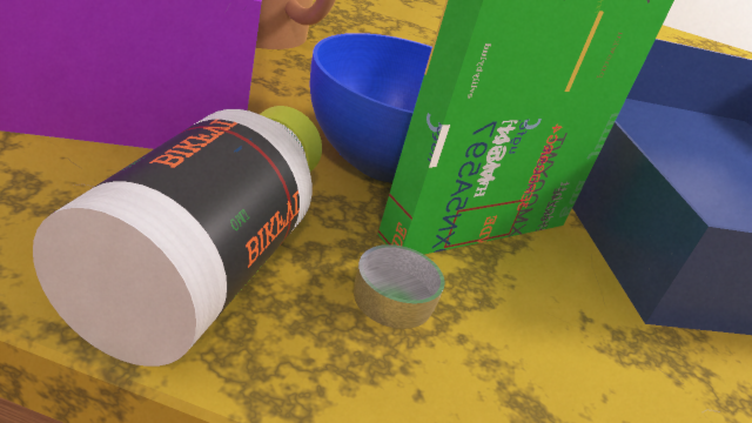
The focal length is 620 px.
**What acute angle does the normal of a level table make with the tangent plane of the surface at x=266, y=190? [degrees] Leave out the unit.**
40

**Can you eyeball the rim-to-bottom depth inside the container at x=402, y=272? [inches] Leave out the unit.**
0.4

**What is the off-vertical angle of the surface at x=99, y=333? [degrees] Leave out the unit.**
0

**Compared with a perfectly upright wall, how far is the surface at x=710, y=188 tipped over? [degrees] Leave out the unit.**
90

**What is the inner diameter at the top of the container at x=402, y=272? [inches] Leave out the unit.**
1.1

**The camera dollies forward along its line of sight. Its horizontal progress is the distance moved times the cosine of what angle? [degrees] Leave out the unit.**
33

